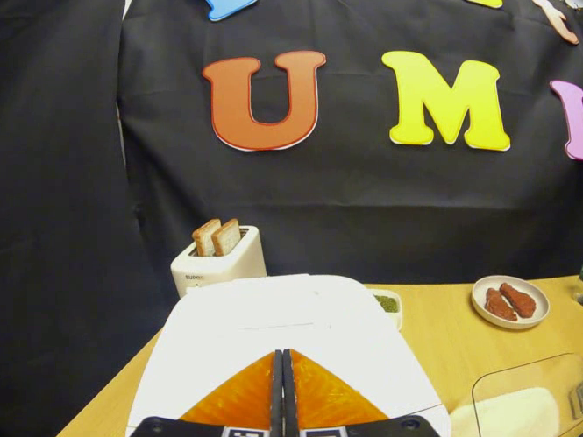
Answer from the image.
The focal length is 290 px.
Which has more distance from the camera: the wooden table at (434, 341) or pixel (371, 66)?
Pixel (371, 66)

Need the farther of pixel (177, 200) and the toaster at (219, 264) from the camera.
Pixel (177, 200)

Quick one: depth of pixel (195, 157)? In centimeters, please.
67.8cm

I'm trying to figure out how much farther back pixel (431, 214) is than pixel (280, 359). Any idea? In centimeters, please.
53.0cm

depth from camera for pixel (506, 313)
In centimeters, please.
41.0cm

